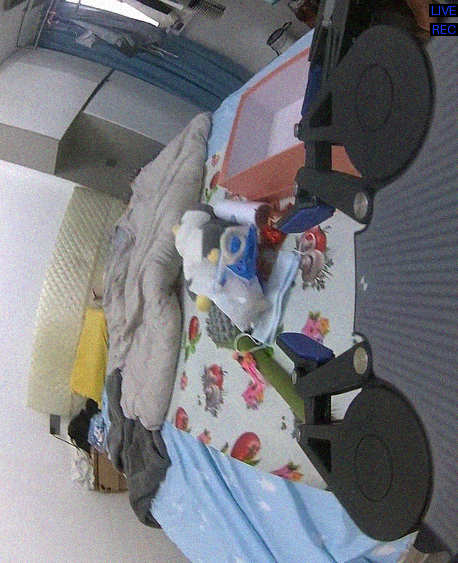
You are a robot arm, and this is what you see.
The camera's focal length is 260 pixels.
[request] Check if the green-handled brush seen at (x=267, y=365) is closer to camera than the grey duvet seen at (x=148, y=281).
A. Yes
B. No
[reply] A. Yes
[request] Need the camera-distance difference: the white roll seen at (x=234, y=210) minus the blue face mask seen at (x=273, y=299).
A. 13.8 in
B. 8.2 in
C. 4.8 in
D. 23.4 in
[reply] C. 4.8 in
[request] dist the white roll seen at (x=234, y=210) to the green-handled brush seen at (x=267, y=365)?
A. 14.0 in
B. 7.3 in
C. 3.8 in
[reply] A. 14.0 in
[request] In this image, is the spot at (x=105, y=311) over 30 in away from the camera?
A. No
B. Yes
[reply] B. Yes
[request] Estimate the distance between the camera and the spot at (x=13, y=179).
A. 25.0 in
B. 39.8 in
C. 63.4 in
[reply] C. 63.4 in
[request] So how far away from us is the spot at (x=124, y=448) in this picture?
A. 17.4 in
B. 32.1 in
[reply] B. 32.1 in
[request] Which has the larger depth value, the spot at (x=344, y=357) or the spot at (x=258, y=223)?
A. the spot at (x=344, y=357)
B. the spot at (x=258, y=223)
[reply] B. the spot at (x=258, y=223)
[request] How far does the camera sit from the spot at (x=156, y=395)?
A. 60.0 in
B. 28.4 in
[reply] B. 28.4 in
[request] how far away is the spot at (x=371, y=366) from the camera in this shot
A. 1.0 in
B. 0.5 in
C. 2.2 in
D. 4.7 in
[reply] C. 2.2 in
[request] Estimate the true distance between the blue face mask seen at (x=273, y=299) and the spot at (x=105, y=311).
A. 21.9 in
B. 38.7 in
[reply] B. 38.7 in
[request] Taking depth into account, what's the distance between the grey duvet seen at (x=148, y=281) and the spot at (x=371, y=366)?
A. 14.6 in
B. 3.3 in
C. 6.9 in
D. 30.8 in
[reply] D. 30.8 in
